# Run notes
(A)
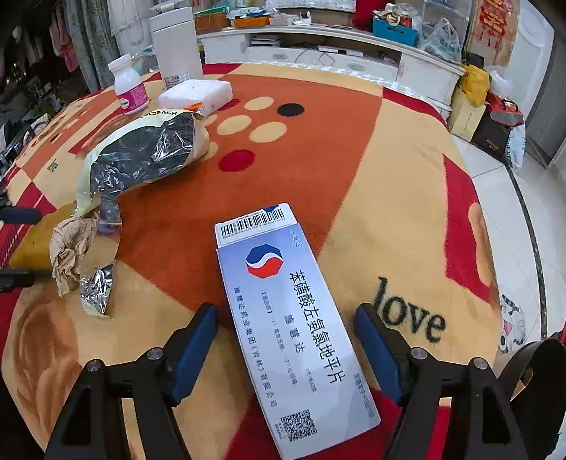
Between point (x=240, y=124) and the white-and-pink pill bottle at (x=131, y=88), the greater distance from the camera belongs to the white-and-pink pill bottle at (x=131, y=88).
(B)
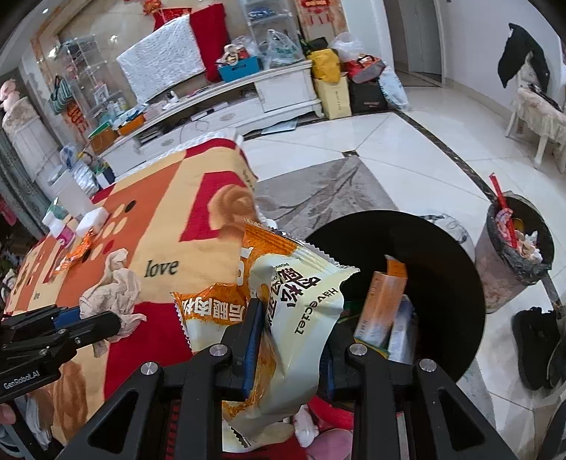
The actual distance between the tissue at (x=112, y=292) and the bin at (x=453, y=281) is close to 32 centimeters.
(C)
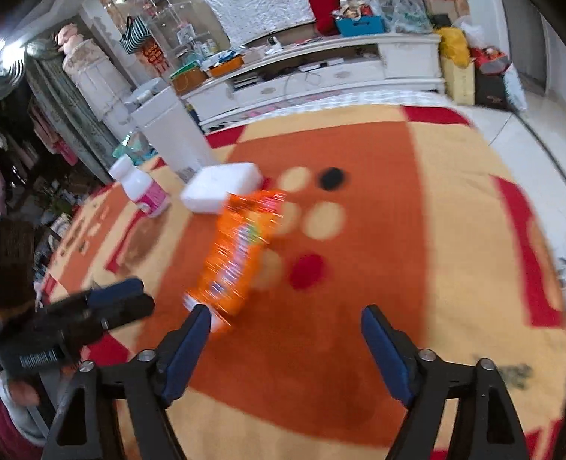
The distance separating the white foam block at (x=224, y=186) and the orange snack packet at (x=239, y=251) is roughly 10 centimeters.
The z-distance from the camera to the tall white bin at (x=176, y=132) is 25 centimeters.
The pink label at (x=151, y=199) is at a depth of 31 centimeters.
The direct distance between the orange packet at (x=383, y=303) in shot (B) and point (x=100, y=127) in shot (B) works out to 235 centimeters.
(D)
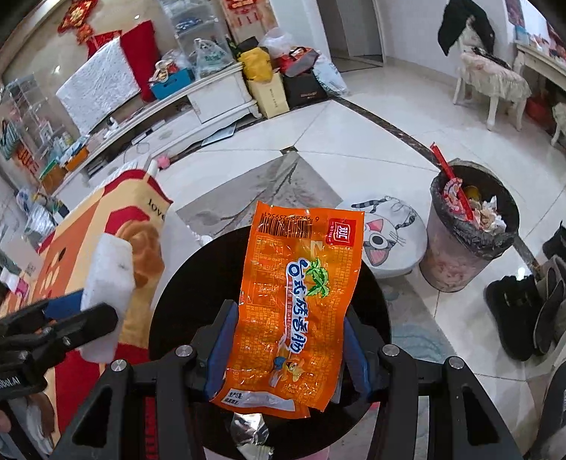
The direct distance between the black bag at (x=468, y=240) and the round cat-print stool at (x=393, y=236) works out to 20 centimeters.
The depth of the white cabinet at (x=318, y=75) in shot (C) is 130 centimeters.
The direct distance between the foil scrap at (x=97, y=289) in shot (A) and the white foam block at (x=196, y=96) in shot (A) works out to 22 centimeters.
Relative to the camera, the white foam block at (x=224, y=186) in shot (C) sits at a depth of 24 centimeters.
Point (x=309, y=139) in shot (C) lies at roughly 28 centimeters from the camera.
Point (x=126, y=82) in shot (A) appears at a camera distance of 25 centimeters.
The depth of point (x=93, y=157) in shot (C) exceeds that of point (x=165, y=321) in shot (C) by 154 centimeters.
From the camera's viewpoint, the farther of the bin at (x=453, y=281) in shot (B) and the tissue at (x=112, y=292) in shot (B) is the bin.
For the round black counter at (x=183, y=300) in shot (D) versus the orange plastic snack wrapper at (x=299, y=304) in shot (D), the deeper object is the round black counter.
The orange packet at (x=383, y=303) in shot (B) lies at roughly 25 centimeters from the camera.
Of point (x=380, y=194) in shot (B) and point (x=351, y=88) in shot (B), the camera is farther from point (x=351, y=88) in shot (B).
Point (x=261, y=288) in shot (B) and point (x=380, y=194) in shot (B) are 96 centimeters apart.
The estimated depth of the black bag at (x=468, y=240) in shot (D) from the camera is 35 centimeters.
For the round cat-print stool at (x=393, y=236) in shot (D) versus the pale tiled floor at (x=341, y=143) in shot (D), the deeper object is the pale tiled floor.
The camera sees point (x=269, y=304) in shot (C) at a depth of 17 centimeters.
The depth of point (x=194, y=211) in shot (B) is 30 centimeters.
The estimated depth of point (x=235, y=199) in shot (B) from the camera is 32 centimeters.
